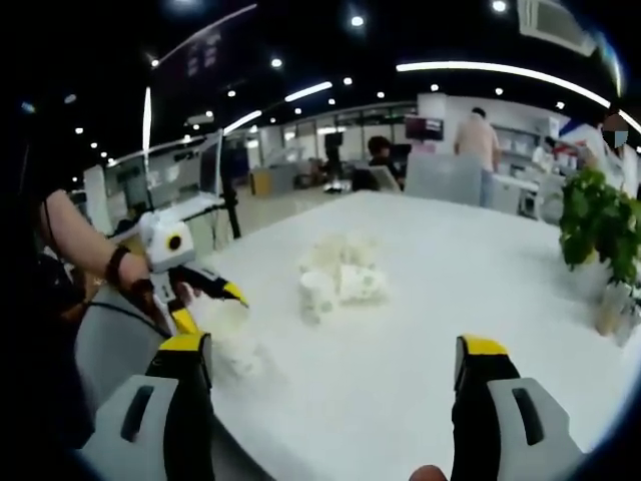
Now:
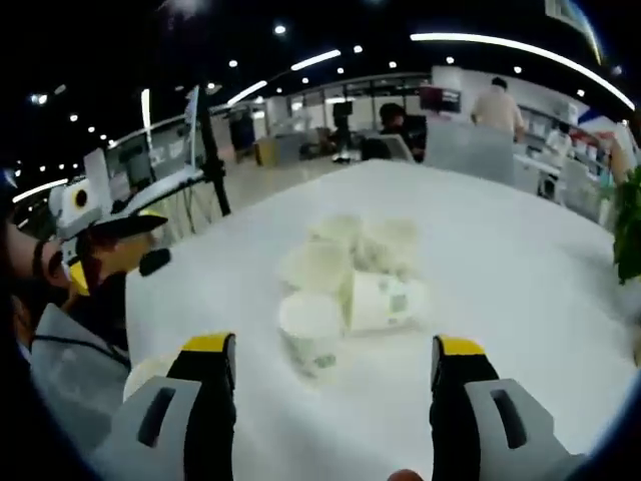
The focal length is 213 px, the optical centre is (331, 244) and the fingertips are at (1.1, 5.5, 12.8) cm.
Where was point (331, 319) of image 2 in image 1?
[329, 282]
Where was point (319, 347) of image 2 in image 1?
[323, 296]
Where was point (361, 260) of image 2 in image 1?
[346, 260]
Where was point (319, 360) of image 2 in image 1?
[323, 305]
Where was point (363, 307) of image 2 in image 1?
[347, 282]
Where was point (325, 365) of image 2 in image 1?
[326, 310]
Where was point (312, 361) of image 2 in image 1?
[319, 306]
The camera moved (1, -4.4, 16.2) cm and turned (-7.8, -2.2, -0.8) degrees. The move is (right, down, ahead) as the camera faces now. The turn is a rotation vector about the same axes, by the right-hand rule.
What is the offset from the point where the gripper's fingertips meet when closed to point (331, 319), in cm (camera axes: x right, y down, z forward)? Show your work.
Same point in image 1: (329, 282)
Lens distortion: small
With the camera's turn undone = (329, 282) rotated by (7.8, 2.2, 0.8) degrees = (337, 253)
Parallax in y = 253 - 319 = -66 px
Pixels from centre = 253 - 244 = 9 px
Depth = (focal length * move down - pixels from centre * move ahead) / parallax = (213 * (-4.4) - 9 * 16.2) / (-66) = (-937.2 - 145.8) / (-66) = -1083 / (-66) = 16.4 cm
Right of the camera ≈ 0.0 cm
Down from the camera ≈ 6.1 cm
From the fingertips = (right, down, depth) - fingertips = (0.0, 6.1, 16.4) - (1.1, 5.5, 12.8) = (-1.1, 0.6, 3.6) cm
Would closing now pinch that exact spot? no
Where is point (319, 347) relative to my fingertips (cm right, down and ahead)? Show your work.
Same point in image 1: (323, 296)
Lens distortion: too large to triangulate
Depth ≈ 15.0 cm
Right of the camera ≈ -0.9 cm
Down from the camera ≈ 7.9 cm
From the fingertips = (right, down, depth) - fingertips = (-0.9, 7.9, 15.0) - (1.1, 5.5, 12.8) = (-2.0, 2.4, 2.2) cm
Would closing now pinch that exact spot? no
